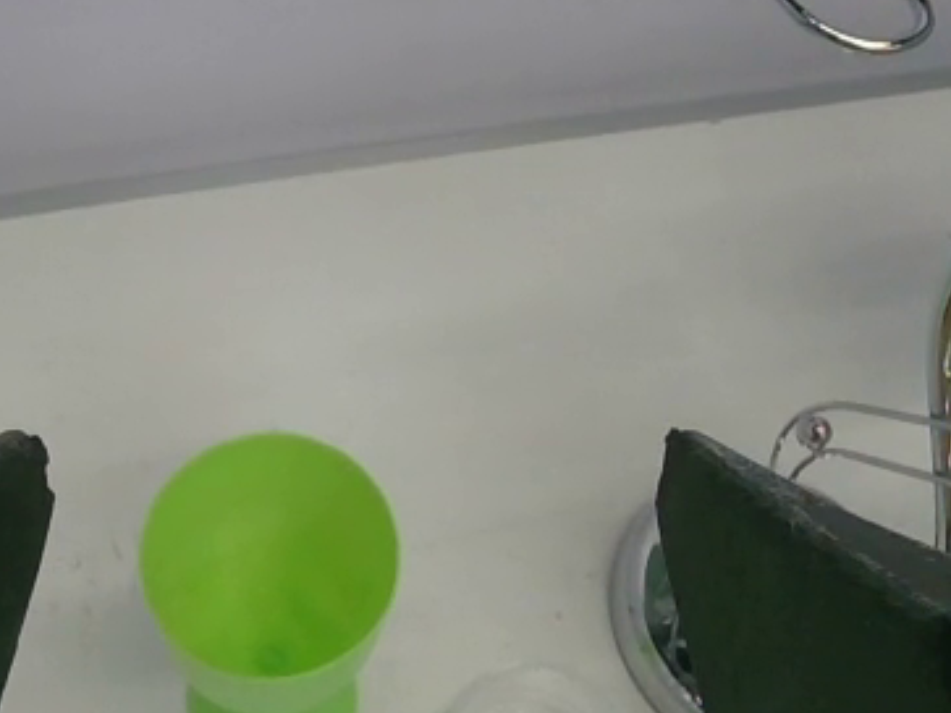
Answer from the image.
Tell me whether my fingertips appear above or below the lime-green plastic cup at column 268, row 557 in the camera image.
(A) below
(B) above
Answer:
(B)
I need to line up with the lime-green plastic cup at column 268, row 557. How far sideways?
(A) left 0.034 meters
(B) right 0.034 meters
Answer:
(A)
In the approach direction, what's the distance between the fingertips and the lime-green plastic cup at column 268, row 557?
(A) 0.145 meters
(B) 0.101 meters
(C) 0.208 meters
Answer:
(B)
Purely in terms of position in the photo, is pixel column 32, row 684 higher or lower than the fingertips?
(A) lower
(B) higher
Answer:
(A)
